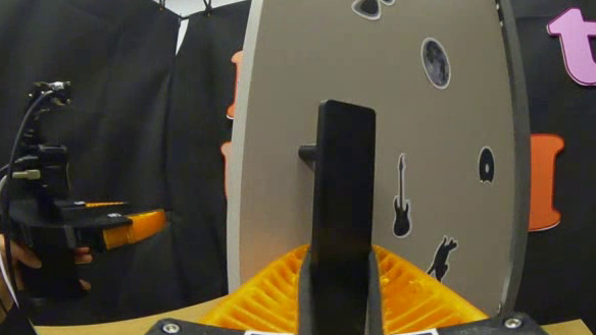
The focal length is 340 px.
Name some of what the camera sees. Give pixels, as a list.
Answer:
- door (336,59)

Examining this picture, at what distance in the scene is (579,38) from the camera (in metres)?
0.479

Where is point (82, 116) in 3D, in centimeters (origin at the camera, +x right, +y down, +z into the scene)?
(-69.5, -13.5, 87.2)

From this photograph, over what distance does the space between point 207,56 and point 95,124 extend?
1.500 feet

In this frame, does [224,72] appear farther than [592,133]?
Yes

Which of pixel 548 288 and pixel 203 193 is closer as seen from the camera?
pixel 548 288

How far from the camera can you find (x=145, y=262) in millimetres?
976

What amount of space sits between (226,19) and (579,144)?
1.062 m

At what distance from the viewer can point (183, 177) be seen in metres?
0.994

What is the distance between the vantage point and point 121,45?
0.998 meters

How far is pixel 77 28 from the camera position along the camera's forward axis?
839 millimetres

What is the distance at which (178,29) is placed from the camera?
106.1 centimetres

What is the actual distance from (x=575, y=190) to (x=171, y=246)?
1.155 m

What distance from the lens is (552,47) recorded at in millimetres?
515

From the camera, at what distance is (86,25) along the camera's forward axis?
873 mm

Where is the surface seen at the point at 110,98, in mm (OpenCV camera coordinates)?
(-647, -226, 966)

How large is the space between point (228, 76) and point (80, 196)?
625mm
